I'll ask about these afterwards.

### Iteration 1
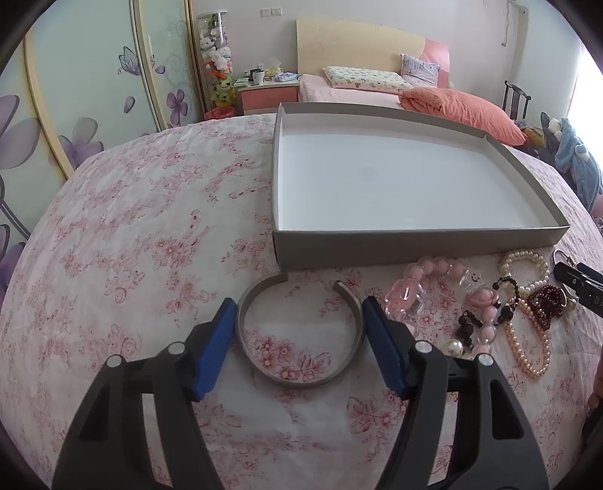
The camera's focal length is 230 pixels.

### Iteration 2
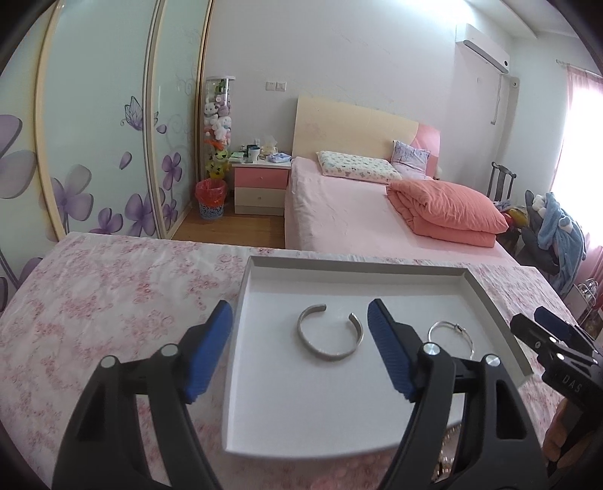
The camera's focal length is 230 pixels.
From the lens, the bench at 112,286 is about 22.7 centimeters away.
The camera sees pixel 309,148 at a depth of 194.5 centimeters.
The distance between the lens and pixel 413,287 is 29.4 centimeters.
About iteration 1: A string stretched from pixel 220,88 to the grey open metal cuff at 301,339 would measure 205.5 centimeters.
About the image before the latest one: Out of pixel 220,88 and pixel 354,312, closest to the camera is pixel 354,312.
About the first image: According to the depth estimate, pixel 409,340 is 7.8 centimeters from the camera.
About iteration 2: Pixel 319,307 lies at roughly 24.6 centimeters from the camera.
